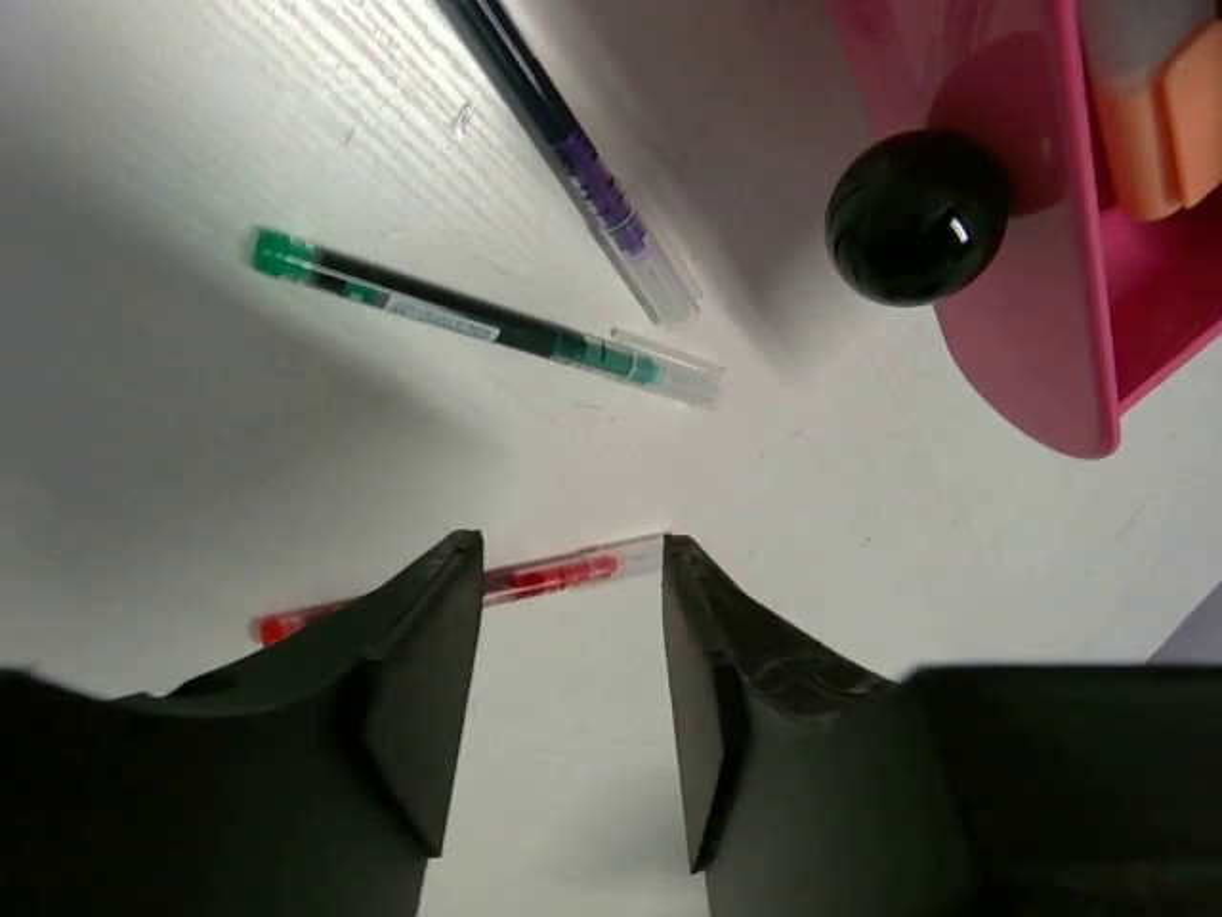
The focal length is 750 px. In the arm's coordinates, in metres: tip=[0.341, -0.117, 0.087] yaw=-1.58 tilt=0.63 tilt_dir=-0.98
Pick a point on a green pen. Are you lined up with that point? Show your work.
Green pen: pixel (487, 321)
Where the gripper would land if lowered straight down: (438, 405)
Gap right in the image ≈ 0.013 m
Gap up in the image ≈ 0.024 m
Image right, in the arm's axes = (cos(yaw), sin(yaw)) = (cos(-1.58), sin(-1.58)) = (-0.009, -1.000)
Image up, in the arm's axes = (-sin(yaw), cos(yaw)) = (1.000, -0.009)
Move = gap right · image right + gap up · image up = 0.013 · (-0.009, -1.000) + 0.024 · (1.000, -0.009) = (0.024, -0.013) m
Goal = tip + move = (0.341, -0.117) + (0.024, -0.013) = (0.365, -0.130) m
Length of the move = √(0.024² + (-0.013)²) = 0.027 m
Lined up (within 0.02 m)? 0.027 ≥ 0.02, so no
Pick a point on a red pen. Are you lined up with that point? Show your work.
Red pen: pixel (562, 568)
Where the gripper would land if lowered straight down: (438, 405)
Gap right in the image ≈ 0.035 m
Gap up in the image ≈ -0.068 m
Image right, in the arm's axes = (cos(yaw), sin(yaw)) = (cos(-1.58), sin(-1.58)) = (-0.009, -1.000)
Image up, in the arm's axes = (-sin(yaw), cos(yaw)) = (1.000, -0.009)
Move = gap right · image right + gap up · image up = 0.035 · (-0.009, -1.000) + (-0.068) · (1.000, -0.009) = (-0.068, -0.034) m
Goal = tip + move = (0.341, -0.117) + (-0.068, -0.034) = (0.273, -0.151) m
Length of the move = √((-0.068)² + (-0.034)²) = 0.076 m
Lined up (within 0.02 m)? 0.076 ≥ 0.02, so no
